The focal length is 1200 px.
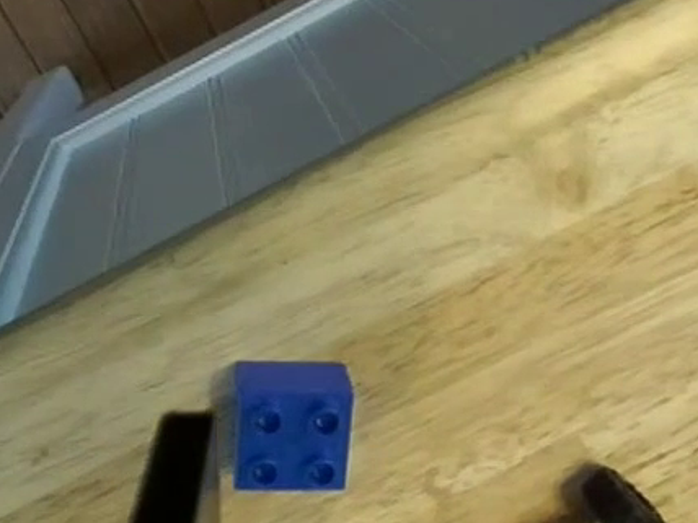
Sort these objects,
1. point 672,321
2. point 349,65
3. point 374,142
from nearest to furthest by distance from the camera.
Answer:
point 374,142 < point 672,321 < point 349,65

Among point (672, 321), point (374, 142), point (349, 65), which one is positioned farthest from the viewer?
point (349, 65)

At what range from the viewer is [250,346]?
0.34m

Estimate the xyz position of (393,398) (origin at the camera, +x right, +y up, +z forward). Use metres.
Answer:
(0.013, -0.041, 0.352)

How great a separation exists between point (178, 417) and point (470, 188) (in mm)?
196

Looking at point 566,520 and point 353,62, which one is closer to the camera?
point 566,520

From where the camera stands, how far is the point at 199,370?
0.34 m

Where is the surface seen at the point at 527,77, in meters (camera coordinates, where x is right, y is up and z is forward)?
(0.049, 0.050, 0.332)

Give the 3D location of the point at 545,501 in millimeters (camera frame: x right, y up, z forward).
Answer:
(61, -75, 372)

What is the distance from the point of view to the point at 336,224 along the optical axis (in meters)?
0.33

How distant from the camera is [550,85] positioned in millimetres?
331

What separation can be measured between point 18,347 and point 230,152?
237 mm

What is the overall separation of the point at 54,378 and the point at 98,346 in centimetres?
1.5

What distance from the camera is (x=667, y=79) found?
0.33m

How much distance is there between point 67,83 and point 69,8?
0.309ft

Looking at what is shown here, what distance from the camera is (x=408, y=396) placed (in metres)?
0.35

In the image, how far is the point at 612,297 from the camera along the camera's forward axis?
352mm

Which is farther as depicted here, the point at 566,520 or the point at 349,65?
the point at 349,65

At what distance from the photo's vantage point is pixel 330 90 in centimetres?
57.2

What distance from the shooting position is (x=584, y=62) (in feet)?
1.09

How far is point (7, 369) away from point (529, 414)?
0.504 feet

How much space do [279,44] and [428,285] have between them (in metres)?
0.44
